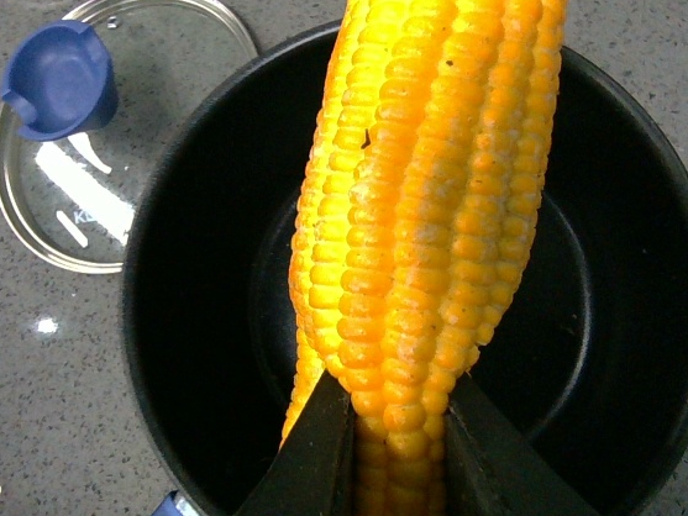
point [686, 273] distance from lens ... 0.134 m.
point [4, 511] distance from lens ... 0.252 m.
point [61, 262] distance from lens ... 0.267 m.
point [379, 53] distance from lens ... 0.090 m.
point [613, 262] distance from lens ... 0.187 m.
point [90, 119] distance from lens ... 0.218 m.
point [686, 273] / point [61, 262] distance ... 0.283 m.
measured depth of point [332, 511] ... 0.062 m.
